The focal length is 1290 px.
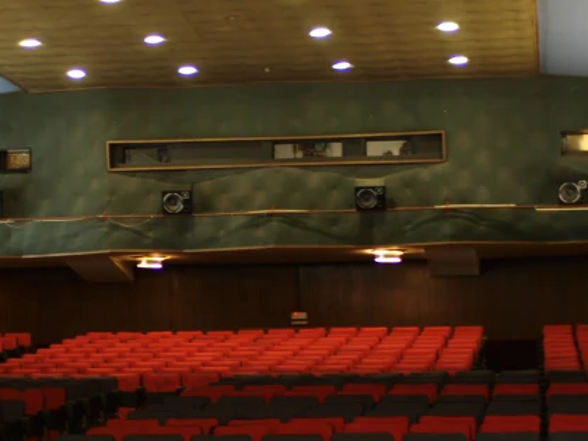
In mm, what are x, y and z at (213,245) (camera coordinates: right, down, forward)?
(-1397, 437, 22323)

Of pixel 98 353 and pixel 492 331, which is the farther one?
pixel 492 331

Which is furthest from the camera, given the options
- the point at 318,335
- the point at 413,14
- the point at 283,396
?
the point at 318,335

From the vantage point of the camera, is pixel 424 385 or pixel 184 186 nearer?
pixel 424 385

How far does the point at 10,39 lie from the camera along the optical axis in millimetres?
19193

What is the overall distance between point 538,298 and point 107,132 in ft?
28.3

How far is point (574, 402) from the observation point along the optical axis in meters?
12.6

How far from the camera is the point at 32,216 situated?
74.5ft

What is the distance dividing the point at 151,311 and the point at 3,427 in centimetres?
1288

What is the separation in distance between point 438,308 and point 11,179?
8327 mm

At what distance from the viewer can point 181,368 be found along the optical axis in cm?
1768

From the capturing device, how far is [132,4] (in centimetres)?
1751

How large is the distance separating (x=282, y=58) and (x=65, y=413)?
868cm

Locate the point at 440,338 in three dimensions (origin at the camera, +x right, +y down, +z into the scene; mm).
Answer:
(2378, 1914, 21021)

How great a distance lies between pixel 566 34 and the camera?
19047 mm

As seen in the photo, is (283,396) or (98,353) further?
(98,353)

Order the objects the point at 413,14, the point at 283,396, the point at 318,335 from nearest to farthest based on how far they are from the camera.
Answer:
the point at 283,396 → the point at 413,14 → the point at 318,335

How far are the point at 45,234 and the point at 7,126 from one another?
2116 mm

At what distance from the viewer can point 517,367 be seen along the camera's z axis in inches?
959

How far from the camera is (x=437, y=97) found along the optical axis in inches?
890

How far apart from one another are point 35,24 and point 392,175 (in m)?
7.03

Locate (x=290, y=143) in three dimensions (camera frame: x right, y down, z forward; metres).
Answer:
(-0.06, -1.35, 22.74)

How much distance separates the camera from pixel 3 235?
22.6 m
